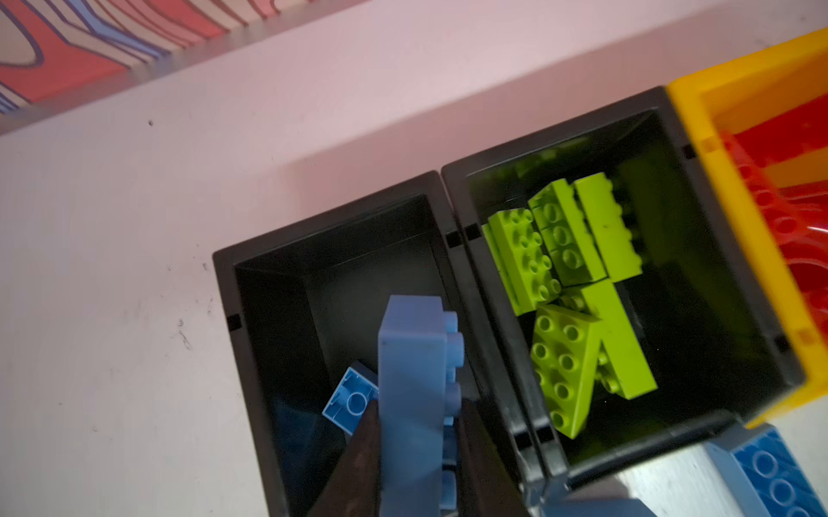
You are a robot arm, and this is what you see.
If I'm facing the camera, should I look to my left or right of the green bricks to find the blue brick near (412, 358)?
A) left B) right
B
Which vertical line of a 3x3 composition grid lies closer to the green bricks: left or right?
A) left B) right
B
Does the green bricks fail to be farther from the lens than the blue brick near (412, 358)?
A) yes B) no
B
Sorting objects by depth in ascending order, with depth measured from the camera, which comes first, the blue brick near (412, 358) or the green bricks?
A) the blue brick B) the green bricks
A
